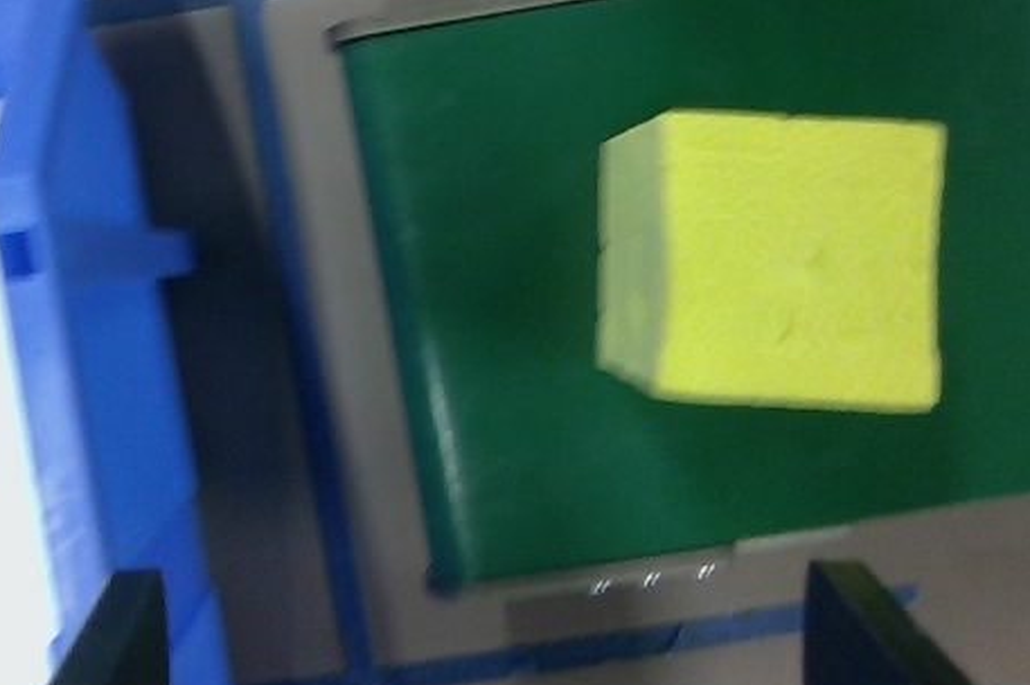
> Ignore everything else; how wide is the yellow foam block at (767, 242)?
7.8 centimeters.
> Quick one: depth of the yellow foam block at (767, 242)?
22.9 centimeters.
